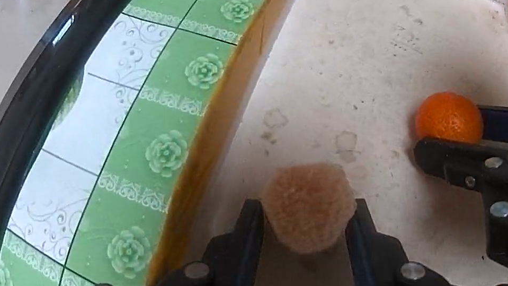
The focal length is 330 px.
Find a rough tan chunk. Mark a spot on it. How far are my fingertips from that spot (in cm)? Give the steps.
Where the fingertips would meet: pixel (301, 209), depth: about 13.1 cm
Rough tan chunk: pixel (308, 208), depth: about 10.1 cm
Ahead = object depth - fingertip depth = 10.1 - 13.1 = -3.0 cm
Right of the fingertips: about 0.2 cm
Down from the fingertips: about -0.8 cm
Total distance = sqrt(ahead^2 + right^2 + down^2) = sqrt((-3.0)^2 + 0.2^2 + (-0.8)^2) = 3.1 cm
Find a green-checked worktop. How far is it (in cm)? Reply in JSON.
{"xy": [180, 55], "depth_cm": 16.5}
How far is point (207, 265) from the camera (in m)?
0.080
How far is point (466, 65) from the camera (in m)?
0.202
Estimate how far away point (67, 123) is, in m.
0.135
